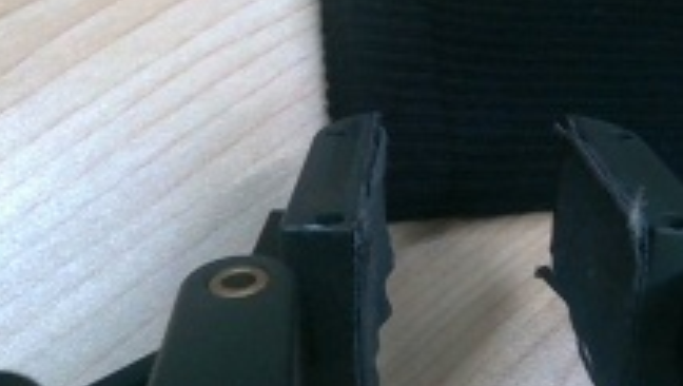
Which is closer to where the photo was taken from, pixel (507, 134) or pixel (308, 305)? Reply in plain English.
Pixel (308, 305), it seems.
Straight-line distance, pixel (308, 305) to pixel (406, 172), in millimetres? No need to be exact. Reply in plain English.
Estimated: 50 millimeters.
Say the depth of pixel (83, 238). In millimetres, please. No need to be exact. Reply in plain English.
About 116 millimeters.
